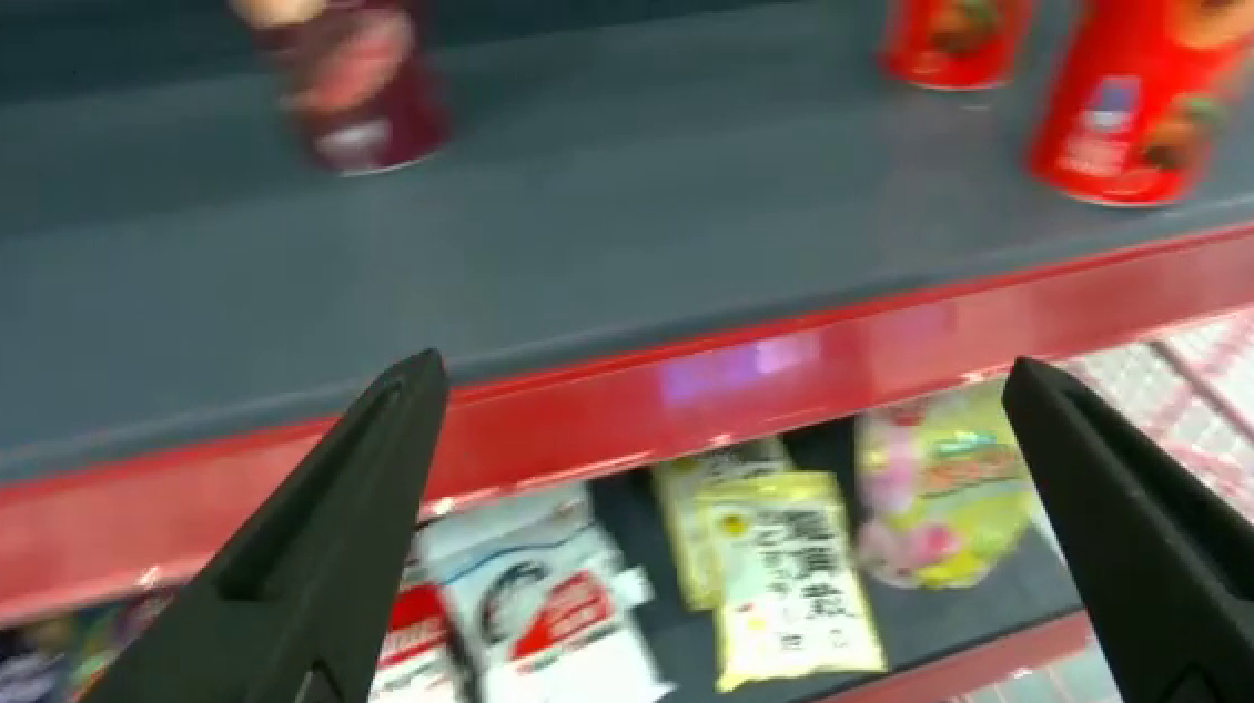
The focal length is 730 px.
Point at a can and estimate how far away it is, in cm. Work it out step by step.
Position in the image: (1161, 56)
Opposite edges: (1074, 44), (1224, 121)
Apparent size = √((1224 - 1074)² + (121 - 44)²) = 169 px
Actual size ≈ 6.1 cm
Depth = focal length · actual size / apparent size = 730 · 6.1 / 169 = 26.3 cm
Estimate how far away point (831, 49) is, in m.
0.419
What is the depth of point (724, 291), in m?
0.251
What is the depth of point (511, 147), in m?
0.340
